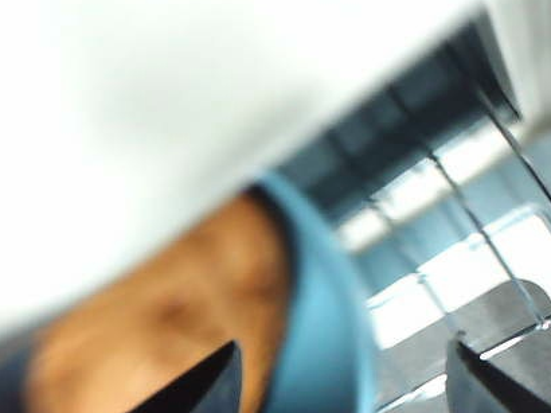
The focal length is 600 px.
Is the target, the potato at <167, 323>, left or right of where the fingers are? Left.
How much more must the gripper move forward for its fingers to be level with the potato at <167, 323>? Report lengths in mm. 40 millimetres.
